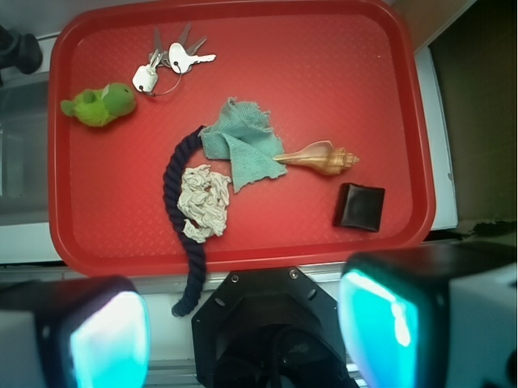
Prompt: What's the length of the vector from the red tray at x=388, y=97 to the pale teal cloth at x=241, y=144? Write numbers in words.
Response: eighteen centimetres

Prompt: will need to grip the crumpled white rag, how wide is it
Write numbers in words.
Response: five centimetres

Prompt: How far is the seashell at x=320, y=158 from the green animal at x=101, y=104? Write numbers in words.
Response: twenty-two centimetres

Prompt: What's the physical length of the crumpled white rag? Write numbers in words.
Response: eight centimetres

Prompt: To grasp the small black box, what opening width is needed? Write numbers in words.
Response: five centimetres

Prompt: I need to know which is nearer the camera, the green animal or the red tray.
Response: the green animal

